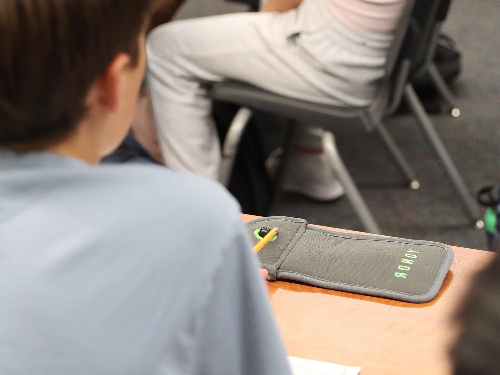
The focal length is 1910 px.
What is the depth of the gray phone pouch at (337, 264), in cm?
301.3
